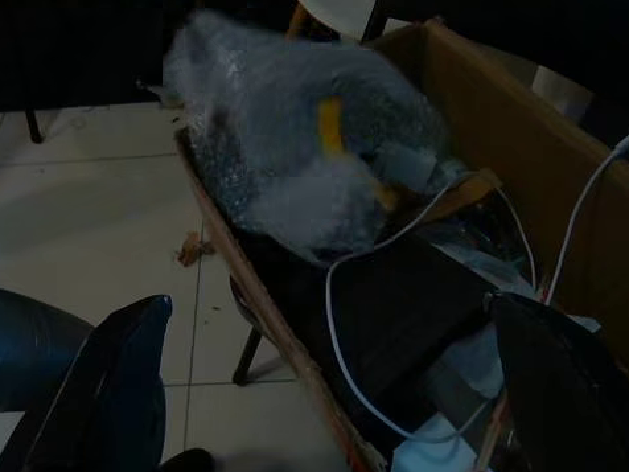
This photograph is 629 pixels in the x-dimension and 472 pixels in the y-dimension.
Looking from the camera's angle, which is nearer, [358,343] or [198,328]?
[358,343]

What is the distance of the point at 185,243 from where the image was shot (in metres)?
1.115

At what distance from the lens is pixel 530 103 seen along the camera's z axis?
514 mm

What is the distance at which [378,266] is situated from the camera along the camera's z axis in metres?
0.445

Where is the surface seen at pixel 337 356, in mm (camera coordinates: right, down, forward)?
(16, 87, 387)

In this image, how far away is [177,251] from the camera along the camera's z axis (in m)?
1.117

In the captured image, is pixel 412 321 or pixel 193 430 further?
pixel 193 430

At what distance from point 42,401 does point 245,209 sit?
41.1cm

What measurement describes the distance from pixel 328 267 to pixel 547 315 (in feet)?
1.149

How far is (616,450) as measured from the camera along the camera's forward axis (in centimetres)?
7.2

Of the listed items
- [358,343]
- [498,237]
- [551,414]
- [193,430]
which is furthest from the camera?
[193,430]

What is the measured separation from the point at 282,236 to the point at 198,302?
624 millimetres

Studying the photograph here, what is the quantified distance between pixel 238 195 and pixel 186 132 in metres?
0.082

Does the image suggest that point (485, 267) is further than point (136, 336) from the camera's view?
Yes

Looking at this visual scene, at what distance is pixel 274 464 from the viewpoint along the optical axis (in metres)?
0.852

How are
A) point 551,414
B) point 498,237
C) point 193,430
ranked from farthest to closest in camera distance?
point 193,430, point 498,237, point 551,414

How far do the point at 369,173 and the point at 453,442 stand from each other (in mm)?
224

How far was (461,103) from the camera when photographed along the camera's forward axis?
0.580 m

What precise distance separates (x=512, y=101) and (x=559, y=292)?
0.678ft

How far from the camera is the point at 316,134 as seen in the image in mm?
461

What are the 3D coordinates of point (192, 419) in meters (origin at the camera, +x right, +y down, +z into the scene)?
(-0.208, 0.311, 0.895)

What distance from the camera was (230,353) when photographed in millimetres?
971

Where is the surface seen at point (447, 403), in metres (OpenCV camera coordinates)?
(0.105, 0.134, 0.431)
